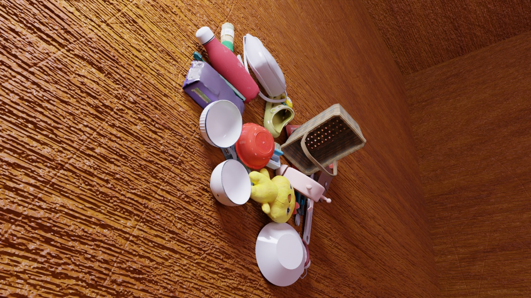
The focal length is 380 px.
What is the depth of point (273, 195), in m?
0.996
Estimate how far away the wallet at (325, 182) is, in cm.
135.7
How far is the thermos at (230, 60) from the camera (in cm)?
106.0
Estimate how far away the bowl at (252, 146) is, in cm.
102.8
